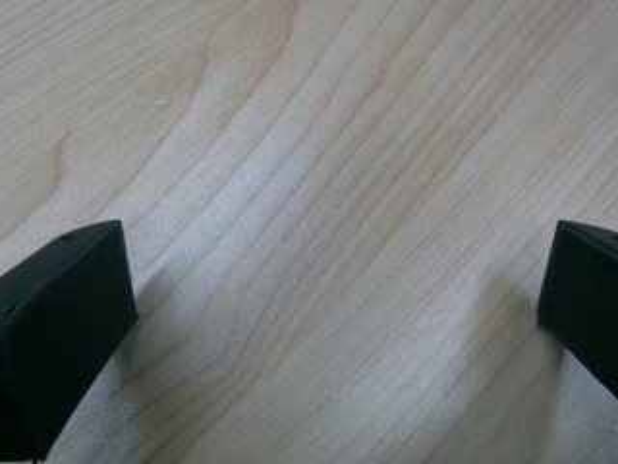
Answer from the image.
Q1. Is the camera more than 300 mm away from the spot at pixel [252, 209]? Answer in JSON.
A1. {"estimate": false}

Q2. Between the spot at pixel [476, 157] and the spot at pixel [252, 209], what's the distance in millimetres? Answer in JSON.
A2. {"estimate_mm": 63}

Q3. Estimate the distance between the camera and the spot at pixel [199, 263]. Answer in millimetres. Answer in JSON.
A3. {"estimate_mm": 103}

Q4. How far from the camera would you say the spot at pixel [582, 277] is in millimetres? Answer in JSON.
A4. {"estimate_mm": 77}

